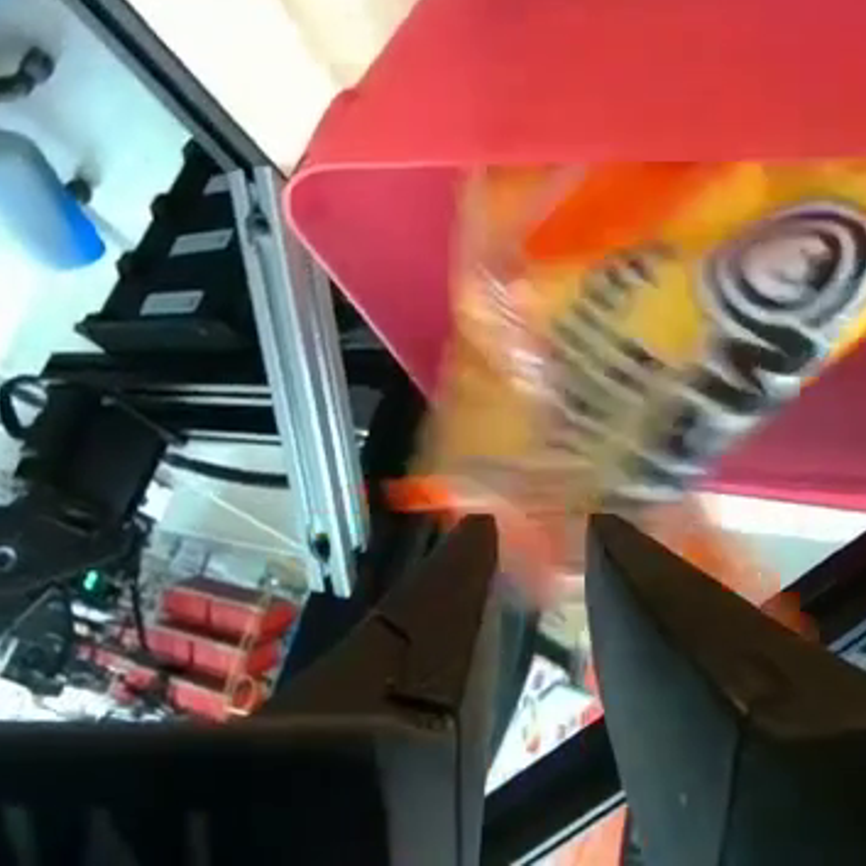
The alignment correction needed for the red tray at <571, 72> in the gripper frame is 0.4 cm right and 6.4 cm up.
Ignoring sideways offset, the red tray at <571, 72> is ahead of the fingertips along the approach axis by 4.9 cm.
